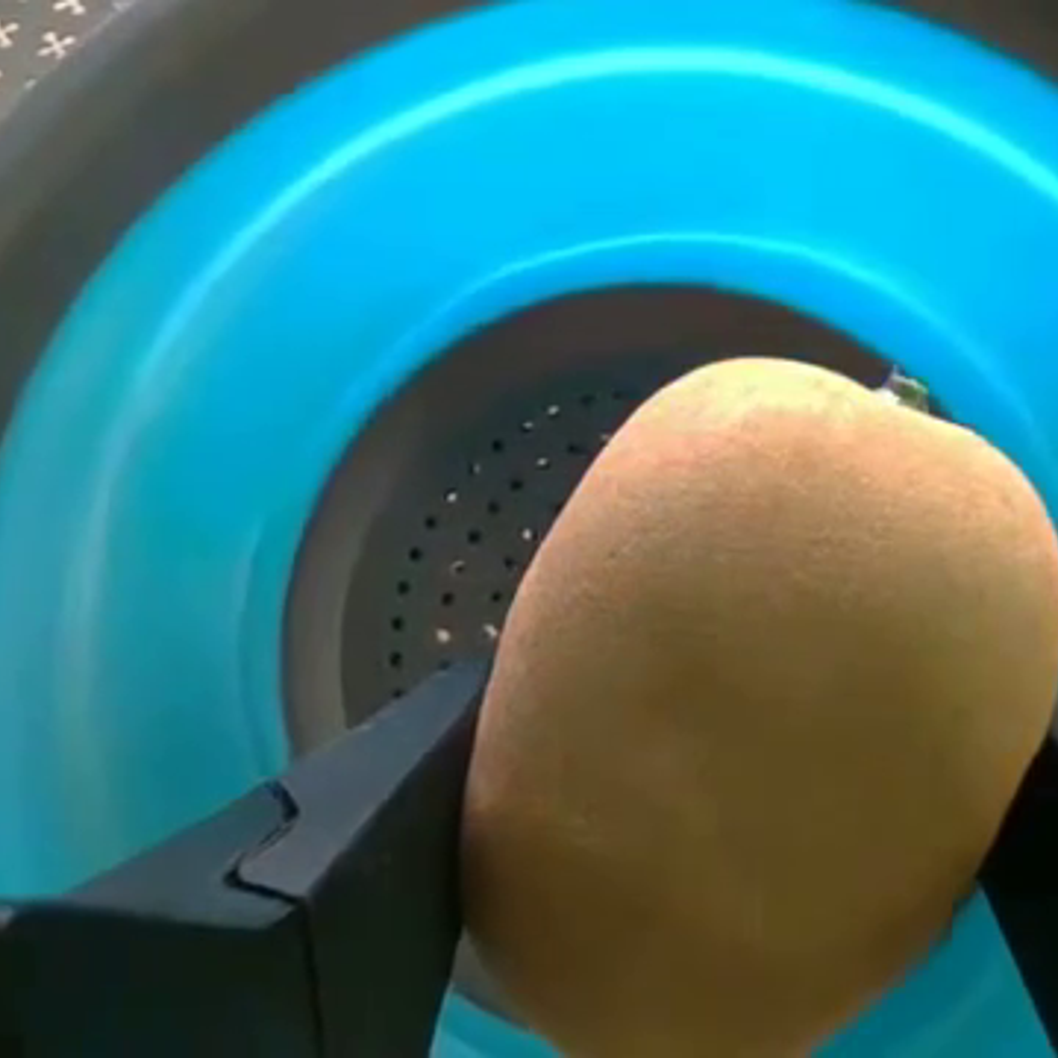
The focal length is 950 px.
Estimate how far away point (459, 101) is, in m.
0.137
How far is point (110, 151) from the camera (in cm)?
11.2
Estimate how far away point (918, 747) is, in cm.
7.4
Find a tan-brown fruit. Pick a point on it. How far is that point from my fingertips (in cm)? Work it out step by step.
Where the fingertips would meet: at (735, 692), depth: about 10.9 cm
Tan-brown fruit: at (756, 677), depth: about 7.4 cm
Ahead = object depth - fingertip depth = 7.4 - 10.9 = -3.5 cm
Right of the fingertips: about -0.2 cm
Down from the fingertips: about -0.7 cm
Distance = sqrt(ahead^2 + right^2 + down^2) = sqrt((-3.5)^2 + (-0.2)^2 + (-0.7)^2) = 3.6 cm
